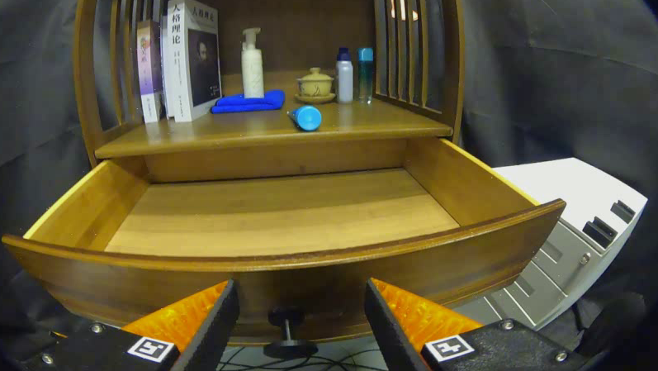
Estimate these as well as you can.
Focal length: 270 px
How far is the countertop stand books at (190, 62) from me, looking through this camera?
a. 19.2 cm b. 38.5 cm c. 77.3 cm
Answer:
b. 38.5 cm
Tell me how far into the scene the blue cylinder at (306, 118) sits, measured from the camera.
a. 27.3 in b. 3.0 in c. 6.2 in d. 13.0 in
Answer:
d. 13.0 in
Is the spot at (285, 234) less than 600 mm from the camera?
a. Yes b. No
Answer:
a. Yes
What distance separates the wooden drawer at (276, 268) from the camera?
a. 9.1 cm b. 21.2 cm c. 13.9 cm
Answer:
c. 13.9 cm
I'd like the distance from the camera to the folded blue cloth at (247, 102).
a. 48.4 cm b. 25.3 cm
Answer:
a. 48.4 cm
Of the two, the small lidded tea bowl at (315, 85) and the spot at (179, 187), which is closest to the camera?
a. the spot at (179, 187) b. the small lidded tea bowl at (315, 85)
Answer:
a. the spot at (179, 187)
